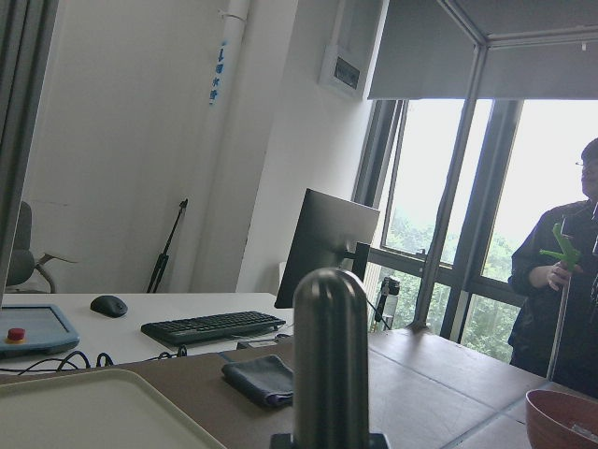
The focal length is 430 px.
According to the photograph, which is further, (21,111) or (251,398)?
(251,398)

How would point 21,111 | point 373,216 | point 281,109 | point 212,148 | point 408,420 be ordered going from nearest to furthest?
point 21,111, point 408,420, point 373,216, point 281,109, point 212,148

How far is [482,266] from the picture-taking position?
270.5 cm

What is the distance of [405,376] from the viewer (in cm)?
91.8

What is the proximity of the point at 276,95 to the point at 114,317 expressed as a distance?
5.454ft

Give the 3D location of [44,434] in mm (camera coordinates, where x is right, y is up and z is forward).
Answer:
(-277, -225, 469)

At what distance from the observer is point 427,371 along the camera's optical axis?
0.985 m

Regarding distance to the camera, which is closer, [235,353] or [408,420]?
[408,420]

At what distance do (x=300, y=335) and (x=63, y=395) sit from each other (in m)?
0.554

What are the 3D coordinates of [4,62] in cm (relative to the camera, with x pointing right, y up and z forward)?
(-33.2, 18.5, 48.6)

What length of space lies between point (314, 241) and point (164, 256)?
1955 millimetres

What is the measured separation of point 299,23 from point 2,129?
7.457ft

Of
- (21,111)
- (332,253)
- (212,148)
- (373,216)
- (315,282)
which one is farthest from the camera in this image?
(212,148)

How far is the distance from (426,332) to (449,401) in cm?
54.5

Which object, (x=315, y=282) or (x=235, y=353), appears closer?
(x=315, y=282)

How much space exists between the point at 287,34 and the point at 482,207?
1.569 metres

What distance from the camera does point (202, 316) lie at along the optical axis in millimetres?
1349

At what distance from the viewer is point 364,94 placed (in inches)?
119.03

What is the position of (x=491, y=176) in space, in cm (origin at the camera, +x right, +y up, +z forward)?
(119.0, 31.5, 270.1)

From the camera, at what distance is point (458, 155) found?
1.367 meters

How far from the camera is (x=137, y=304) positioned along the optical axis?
4.399 ft

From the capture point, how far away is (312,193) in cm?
112.2

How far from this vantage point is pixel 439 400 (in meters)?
0.822
